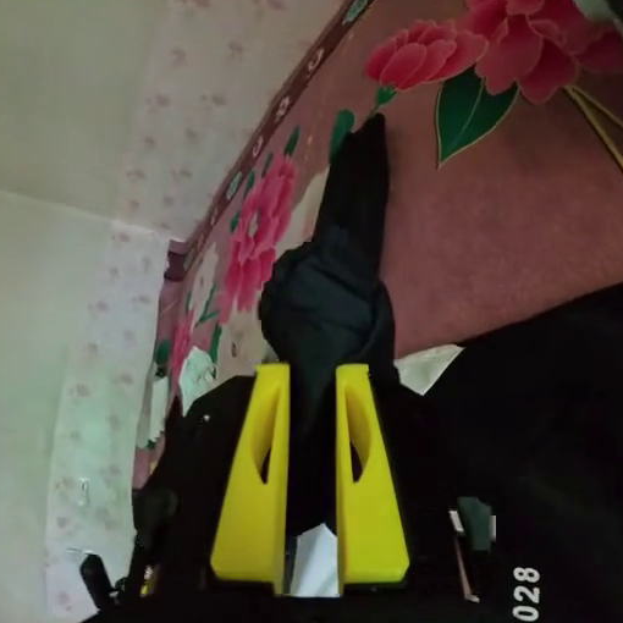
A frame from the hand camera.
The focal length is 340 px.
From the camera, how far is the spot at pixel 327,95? 0.961 meters.
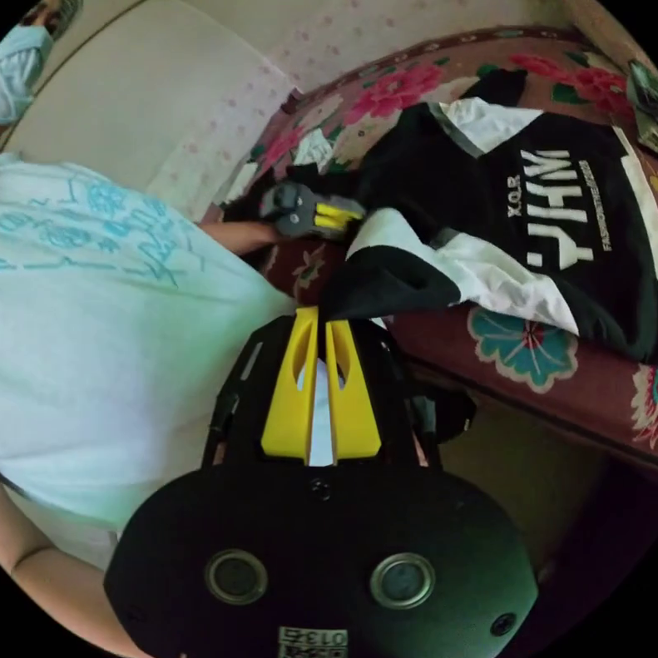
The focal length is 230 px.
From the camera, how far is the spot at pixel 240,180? 1.589 meters.
